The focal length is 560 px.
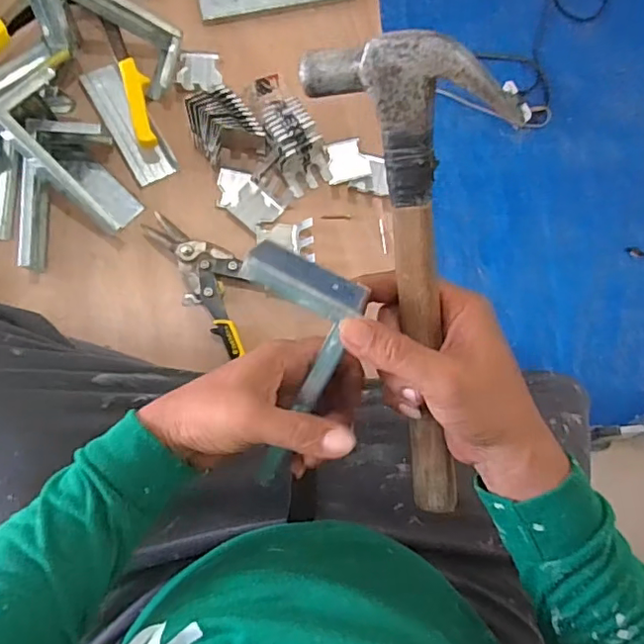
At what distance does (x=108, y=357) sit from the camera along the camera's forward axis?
1.673 feet

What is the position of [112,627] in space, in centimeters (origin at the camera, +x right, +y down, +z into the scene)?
(-16.3, 23.9, 43.8)

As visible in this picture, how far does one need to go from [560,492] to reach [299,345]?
18.3 centimetres

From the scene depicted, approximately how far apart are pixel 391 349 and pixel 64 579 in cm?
23.1

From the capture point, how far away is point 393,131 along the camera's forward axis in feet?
0.935

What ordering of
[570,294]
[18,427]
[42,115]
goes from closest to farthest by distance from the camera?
[18,427] < [42,115] < [570,294]

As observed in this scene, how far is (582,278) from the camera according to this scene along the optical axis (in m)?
1.463

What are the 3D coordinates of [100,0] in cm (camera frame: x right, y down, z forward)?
(-24.0, -34.8, 62.1)

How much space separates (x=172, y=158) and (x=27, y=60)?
189 millimetres

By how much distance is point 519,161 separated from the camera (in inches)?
60.77

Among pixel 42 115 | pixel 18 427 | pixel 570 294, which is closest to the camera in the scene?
pixel 18 427

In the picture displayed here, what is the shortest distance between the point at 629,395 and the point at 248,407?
141.1 cm

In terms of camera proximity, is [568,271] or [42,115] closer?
[42,115]

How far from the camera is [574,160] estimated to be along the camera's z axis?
5.050ft

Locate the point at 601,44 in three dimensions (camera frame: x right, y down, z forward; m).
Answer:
(0.803, -0.795, 1.594)

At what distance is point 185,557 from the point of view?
0.443 m

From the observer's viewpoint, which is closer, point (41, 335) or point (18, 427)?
point (18, 427)

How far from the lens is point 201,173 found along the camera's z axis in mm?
668

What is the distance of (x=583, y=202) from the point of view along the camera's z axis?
1.527 metres

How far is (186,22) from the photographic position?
0.694m

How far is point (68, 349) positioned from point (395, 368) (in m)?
0.336

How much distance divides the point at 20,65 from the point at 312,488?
22.17 inches

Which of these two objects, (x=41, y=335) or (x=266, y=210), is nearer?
(x=41, y=335)
